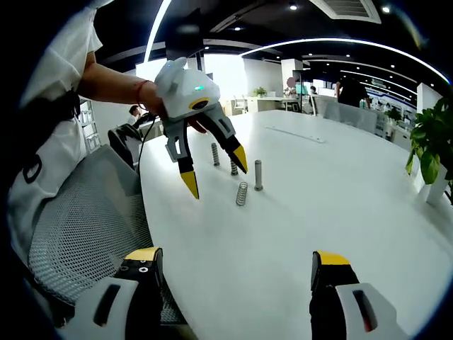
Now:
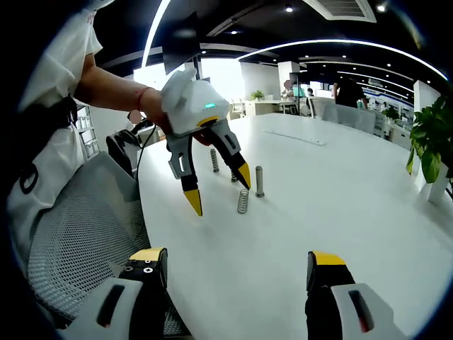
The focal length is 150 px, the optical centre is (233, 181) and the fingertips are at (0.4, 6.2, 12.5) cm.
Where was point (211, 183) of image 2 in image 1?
[210, 176]
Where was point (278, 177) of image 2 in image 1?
[277, 172]
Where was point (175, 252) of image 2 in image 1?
[174, 246]
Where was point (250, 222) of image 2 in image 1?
[249, 216]
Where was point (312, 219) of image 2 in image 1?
[311, 215]
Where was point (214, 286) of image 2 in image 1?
[212, 280]
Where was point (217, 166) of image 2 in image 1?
[218, 160]
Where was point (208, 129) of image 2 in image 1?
[202, 114]
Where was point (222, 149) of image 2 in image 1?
[217, 133]
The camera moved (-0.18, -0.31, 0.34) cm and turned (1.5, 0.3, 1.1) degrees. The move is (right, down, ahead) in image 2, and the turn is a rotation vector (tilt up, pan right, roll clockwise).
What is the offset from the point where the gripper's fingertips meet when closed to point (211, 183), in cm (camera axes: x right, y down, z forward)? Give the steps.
Match in image 1: (210, 176)
Lens distortion: small
Without the rotation = (210, 176) rotated by (-1.5, -0.3, -1.1) degrees = (209, 180)
Parallax in y = 180 - 183 = -3 px, too small to triangulate
Estimated depth ~ 32.9 cm
Right of the camera ~ -4.9 cm
Down from the camera ~ 0.6 cm
From the fingertips = (right, down, depth) - fingertips = (-4.9, 0.6, 32.9) - (0.4, 6.2, 12.5) = (-5.3, -5.6, 20.4) cm
Would the fingertips close on that exact spot? no
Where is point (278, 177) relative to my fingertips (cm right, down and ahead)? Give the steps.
Match in image 1: (277, 172)
Lens distortion: small
Without the rotation = (277, 172) rotated by (-1.5, -0.3, -1.1) degrees = (276, 175)
Parallax in x = 276 - 278 = -2 px, too small to triangulate
Estimated depth ~ 32.1 cm
Right of the camera ~ 9.9 cm
Down from the camera ~ -0.8 cm
From the fingertips = (right, down, depth) - fingertips = (9.9, -0.8, 32.1) - (0.4, 6.2, 12.5) = (9.5, -7.0, 19.6) cm
Would the fingertips close on that exact spot? no
